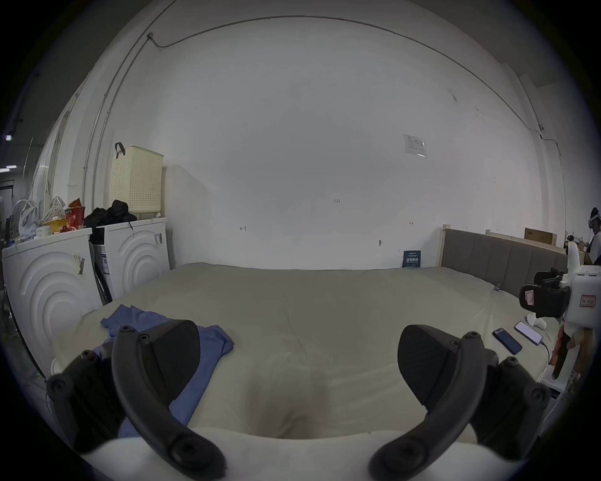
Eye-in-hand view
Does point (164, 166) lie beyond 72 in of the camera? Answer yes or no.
no
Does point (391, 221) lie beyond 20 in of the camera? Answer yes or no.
yes
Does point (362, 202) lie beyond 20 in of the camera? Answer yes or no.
yes
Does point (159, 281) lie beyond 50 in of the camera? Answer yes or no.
no
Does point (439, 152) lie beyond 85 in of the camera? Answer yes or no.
no
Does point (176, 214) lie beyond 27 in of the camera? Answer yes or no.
yes
